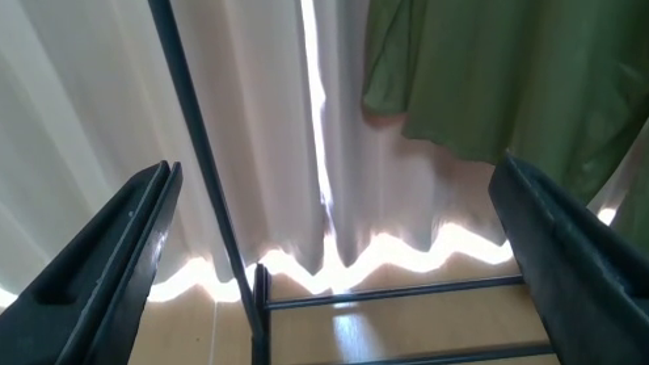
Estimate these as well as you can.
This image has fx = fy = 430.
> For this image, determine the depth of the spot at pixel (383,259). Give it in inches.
I'd say 41.0 inches.
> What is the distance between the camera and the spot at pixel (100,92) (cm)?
It's 69.8 centimetres away.
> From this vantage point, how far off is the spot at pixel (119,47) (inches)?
About 26.7 inches from the camera.
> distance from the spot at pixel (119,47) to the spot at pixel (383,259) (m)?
About 0.713 metres.
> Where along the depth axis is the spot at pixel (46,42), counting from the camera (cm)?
61.2 centimetres from the camera.
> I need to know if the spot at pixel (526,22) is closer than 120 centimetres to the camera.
yes
